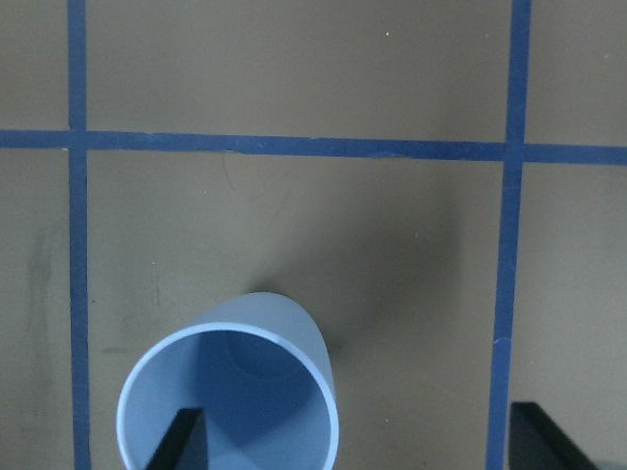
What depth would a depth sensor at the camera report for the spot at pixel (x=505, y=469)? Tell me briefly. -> The spot at pixel (x=505, y=469) sits about 27.8 cm away.
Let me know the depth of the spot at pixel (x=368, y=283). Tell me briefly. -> Roughly 27.1 cm from the viewpoint.
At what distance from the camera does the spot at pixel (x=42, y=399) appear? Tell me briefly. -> Approximately 29.0 cm.
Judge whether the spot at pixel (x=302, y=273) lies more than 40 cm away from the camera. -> no
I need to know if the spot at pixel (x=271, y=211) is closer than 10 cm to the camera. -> no
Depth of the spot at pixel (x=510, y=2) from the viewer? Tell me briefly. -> Around 25.1 cm.
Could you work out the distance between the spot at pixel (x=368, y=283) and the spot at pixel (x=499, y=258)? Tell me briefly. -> Around 7.2 cm, point to point.
